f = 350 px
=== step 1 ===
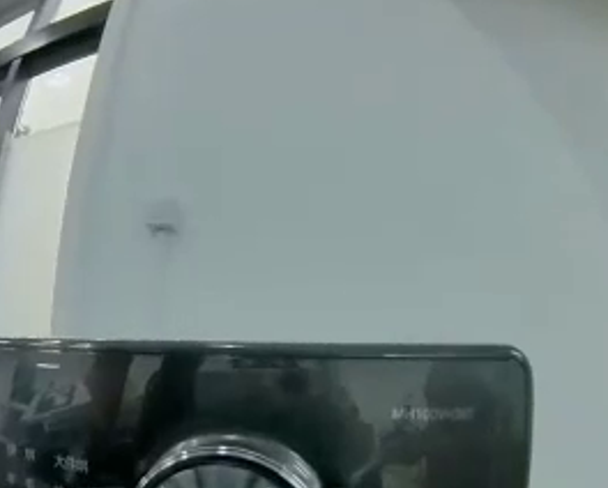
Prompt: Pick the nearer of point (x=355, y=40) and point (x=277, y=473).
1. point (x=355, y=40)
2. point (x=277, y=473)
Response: 2

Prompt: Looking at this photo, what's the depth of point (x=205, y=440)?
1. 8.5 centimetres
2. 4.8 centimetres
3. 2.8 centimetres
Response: 1

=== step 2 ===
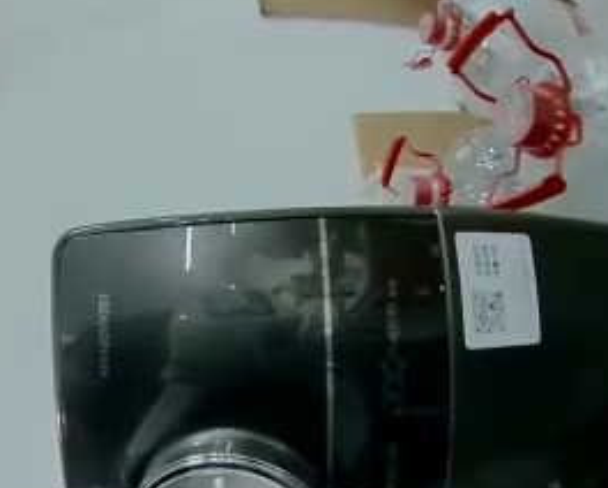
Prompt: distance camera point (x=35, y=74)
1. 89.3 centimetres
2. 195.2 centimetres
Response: 1

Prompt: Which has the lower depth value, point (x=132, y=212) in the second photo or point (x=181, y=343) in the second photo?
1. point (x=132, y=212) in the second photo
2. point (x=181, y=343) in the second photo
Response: 2

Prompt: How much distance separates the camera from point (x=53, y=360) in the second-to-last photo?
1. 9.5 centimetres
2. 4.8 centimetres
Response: 1

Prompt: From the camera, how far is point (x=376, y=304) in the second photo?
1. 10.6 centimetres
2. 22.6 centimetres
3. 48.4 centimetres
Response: 1

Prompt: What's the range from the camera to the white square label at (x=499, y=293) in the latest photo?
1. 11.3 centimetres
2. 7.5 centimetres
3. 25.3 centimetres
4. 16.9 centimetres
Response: 1

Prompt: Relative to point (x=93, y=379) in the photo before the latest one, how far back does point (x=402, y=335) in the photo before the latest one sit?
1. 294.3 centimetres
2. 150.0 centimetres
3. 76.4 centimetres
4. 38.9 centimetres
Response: 3

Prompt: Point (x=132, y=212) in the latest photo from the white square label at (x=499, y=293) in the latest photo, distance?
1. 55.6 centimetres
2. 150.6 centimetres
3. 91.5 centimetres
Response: 3

